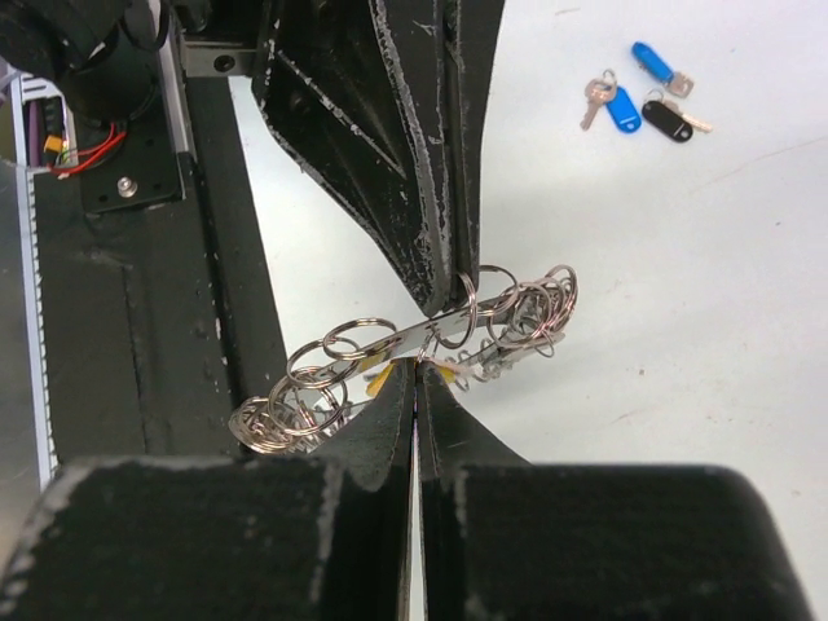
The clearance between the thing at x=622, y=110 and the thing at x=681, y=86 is 3.8 centimetres.
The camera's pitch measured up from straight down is 17°.
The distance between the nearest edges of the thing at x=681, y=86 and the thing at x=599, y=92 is 4.6 centimetres.
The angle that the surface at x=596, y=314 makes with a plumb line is 90°.
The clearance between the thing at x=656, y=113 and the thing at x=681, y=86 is 1.9 centimetres.
